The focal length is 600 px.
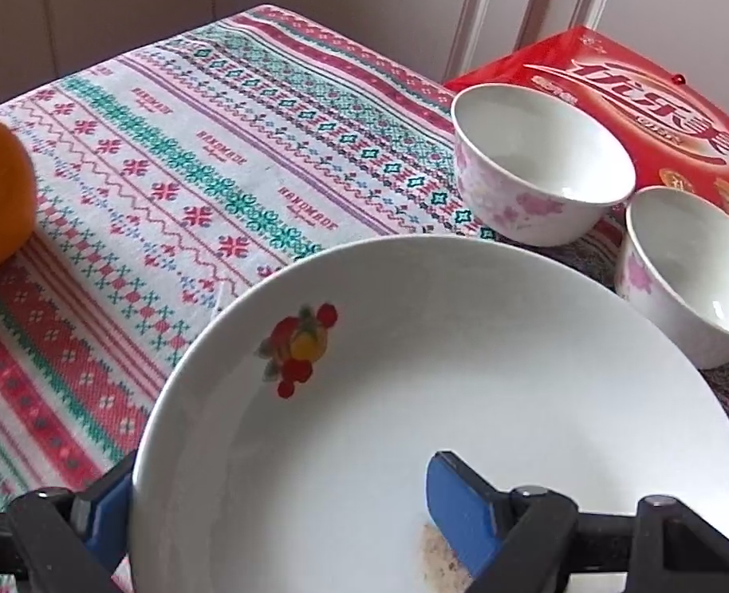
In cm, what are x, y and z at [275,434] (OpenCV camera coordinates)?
(-2.4, 3.7, 15.7)

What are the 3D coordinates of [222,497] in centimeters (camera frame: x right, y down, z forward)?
(-3.5, 5.0, 14.0)

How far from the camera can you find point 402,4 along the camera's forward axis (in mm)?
871

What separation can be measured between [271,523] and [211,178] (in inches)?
8.89

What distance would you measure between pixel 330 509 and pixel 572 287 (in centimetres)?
10.5

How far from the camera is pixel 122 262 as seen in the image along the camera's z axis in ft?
0.893

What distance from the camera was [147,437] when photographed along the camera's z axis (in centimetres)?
12.2

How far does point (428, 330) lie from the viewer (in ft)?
0.609

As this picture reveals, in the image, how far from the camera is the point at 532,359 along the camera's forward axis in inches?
7.40

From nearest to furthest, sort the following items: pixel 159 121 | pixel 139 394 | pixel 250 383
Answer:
pixel 250 383 < pixel 139 394 < pixel 159 121

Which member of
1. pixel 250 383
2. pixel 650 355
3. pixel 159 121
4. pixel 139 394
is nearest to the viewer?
pixel 250 383

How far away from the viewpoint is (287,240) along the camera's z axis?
0.301m

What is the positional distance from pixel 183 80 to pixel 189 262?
0.175m

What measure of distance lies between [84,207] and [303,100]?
17.2cm

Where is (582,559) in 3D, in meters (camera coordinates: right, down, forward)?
(0.041, 0.047, 0.095)

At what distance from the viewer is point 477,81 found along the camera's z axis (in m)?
0.470

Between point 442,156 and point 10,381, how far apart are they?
28.2 cm

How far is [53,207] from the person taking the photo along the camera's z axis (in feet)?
0.933

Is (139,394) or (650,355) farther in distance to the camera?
(139,394)

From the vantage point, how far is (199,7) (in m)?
1.085

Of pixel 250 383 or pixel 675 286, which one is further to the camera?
pixel 675 286

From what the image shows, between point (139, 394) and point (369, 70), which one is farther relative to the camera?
point (369, 70)

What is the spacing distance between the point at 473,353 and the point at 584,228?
0.511 feet
